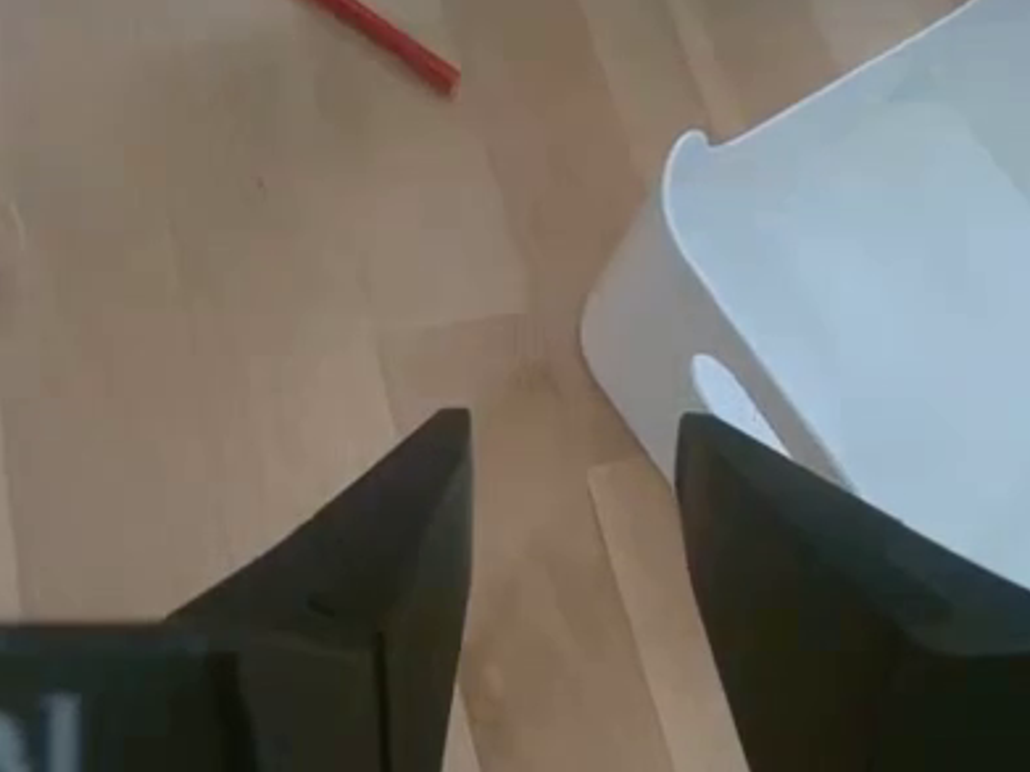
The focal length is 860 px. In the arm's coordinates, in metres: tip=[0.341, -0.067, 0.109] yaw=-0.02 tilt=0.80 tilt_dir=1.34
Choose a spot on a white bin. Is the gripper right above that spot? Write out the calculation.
White bin: at (978, 301)
Spot straight below the gripper: (442, 584)
Offset right in the image ~ 0.177 m
Offset up in the image ~ 0.095 m
Image right, in the arm's axes = (cos(yaw), sin(yaw)) = (cos(-0.02), sin(-0.02)) = (1.000, -0.020)
Image up, in the arm's axes = (-sin(yaw), cos(yaw)) = (0.020, 1.000)
Move = offset right * image right + offset up * image up = 0.177 * (1.000, -0.020) + 0.095 * (0.020, 1.000) = (0.179, 0.091) m
Goal = tip + move = (0.341, -0.067) + (0.179, 0.091) = (0.520, 0.024) m
Length of the move = sqrt(0.179**2 + 0.091**2) = 0.201 m
Lined up (within 0.02 m)? 0.201 >= 0.02, so no
